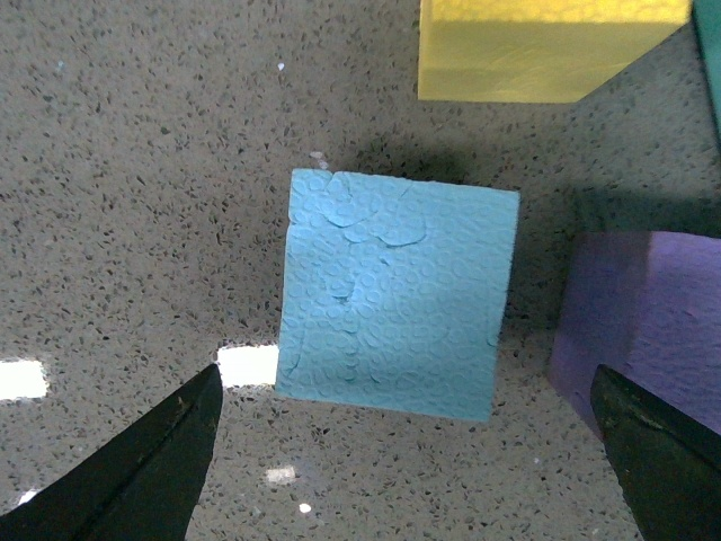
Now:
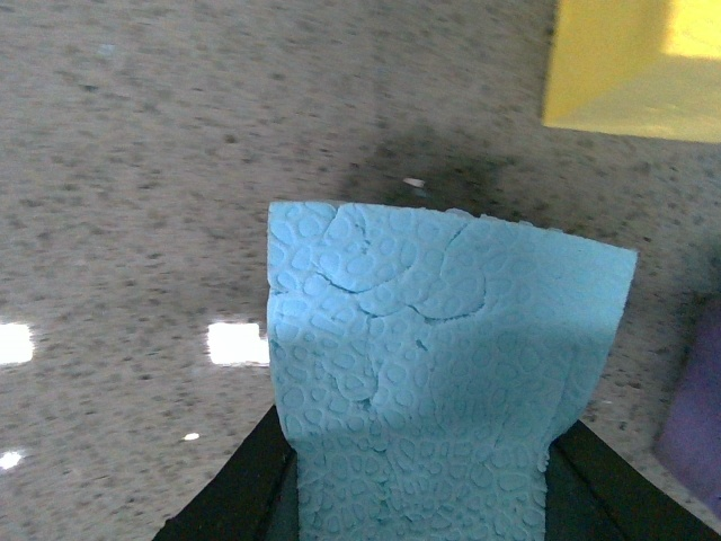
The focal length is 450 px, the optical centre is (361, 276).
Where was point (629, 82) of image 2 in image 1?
[439, 48]
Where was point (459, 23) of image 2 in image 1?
[342, 21]
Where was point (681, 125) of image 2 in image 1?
[517, 86]
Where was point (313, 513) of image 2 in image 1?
moved
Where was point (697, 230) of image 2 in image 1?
[559, 177]
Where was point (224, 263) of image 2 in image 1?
[166, 235]
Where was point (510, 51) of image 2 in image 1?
[386, 40]
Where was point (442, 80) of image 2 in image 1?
[332, 69]
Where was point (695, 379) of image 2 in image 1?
[570, 305]
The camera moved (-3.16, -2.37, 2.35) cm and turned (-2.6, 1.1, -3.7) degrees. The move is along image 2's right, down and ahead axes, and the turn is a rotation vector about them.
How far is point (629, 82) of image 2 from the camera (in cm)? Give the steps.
Match in image 1: (439, 48)
Lens distortion: small
With the camera's turn undone = (439, 48) rotated by (2.6, -1.1, 3.7) degrees = (447, 28)
Parallax in x = 447 - 629 = -182 px
Pixels from centre = 447 - 361 = 86 px
Depth = (focal length * move right - pixels from centre * move ahead) / parallax = (450 * (-3.16) - 86 * 2.35) / (-182) = (-1422 - 202.1) / (-182) = -1624.1 / (-182) = 8.9 cm
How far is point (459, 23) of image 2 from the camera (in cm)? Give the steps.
Match in image 1: (342, 21)
Lens distortion: small
With the camera's turn undone = (342, 21) rotated by (2.6, -1.1, 3.7) degrees = (350, -8)
Parallax in x = 350 - 459 = -109 px
Pixels from centre = 350 - 361 = -11 px
Depth = (focal length * move right - pixels from centre * move ahead) / parallax = (450 * (-3.16) - (-11) * 2.35) / (-109) = (-1422 - (-25.85)) / (-109) = -1396.15 / (-109) = 12.8 cm
